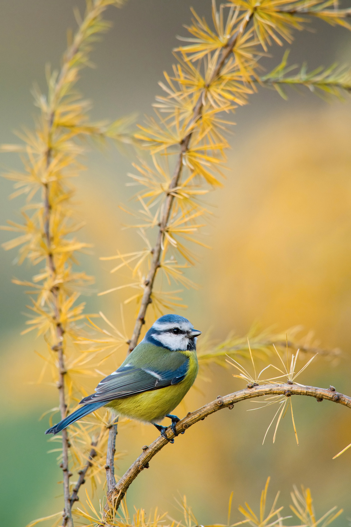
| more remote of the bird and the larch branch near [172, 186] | bird |
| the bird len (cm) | 12.1 |
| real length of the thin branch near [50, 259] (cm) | 32.0 |
